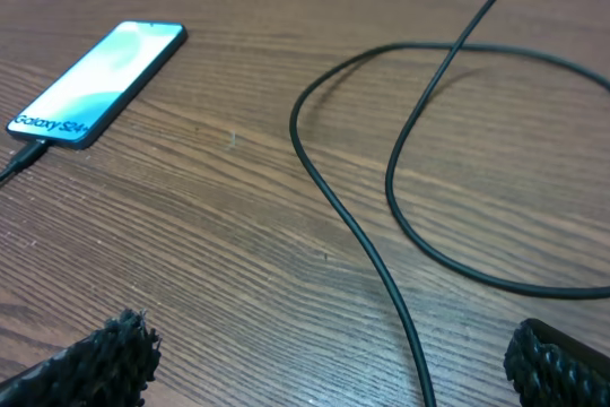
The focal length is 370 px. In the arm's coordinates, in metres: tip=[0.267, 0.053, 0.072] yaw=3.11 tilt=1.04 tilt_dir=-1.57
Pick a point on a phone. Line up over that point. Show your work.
Phone: pixel (70, 113)
Spot straight below the gripper: (349, 388)
Offset right in the picture ~ -0.219 m
Offset up in the picture ~ 0.193 m
Picture right, in the arm's axes = (cos(yaw), sin(yaw)) = (cos(3.11), sin(3.11)) = (-1.000, 0.032)
Picture up, in the arm's axes = (-sin(yaw), cos(yaw)) = (-0.032, -1.000)
Move = offset right * picture right + offset up * picture up = -0.219 * (-1.000, 0.032) + 0.193 * (-0.032, -1.000) = (0.213, -0.200) m
Target = tip + move = (0.267, 0.053) + (0.213, -0.200) = (0.480, -0.147) m
Length of the move = sqrt(0.213**2 + (-0.200)**2) = 0.292 m
Lined up before moving (within 0.02 m)? 0.292 >= 0.02, so no
